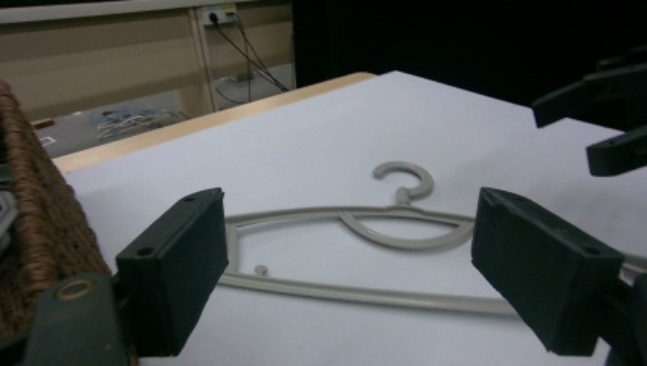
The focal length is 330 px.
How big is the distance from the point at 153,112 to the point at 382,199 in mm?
2072

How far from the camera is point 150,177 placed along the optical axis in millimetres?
372

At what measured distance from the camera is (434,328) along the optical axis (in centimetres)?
22.0

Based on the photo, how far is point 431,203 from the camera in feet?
1.087

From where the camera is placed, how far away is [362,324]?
0.224 m

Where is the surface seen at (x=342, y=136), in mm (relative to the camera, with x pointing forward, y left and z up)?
(453, -26, 64)

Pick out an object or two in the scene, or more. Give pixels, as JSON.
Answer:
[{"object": "table hanger", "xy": [405, 243]}]

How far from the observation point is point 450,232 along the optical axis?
0.291 metres

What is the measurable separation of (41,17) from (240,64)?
780 millimetres

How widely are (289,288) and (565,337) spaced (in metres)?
0.197

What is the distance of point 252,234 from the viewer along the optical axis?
11.69 inches

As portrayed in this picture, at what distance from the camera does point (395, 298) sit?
23.9 cm

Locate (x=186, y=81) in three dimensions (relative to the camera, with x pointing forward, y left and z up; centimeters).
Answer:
(158.6, 65.8, 49.0)

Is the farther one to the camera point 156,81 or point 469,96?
point 156,81

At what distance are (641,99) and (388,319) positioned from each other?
247 millimetres

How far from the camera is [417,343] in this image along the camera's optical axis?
0.212 m

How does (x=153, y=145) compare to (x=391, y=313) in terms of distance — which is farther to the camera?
(x=153, y=145)

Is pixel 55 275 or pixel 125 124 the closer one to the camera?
pixel 55 275
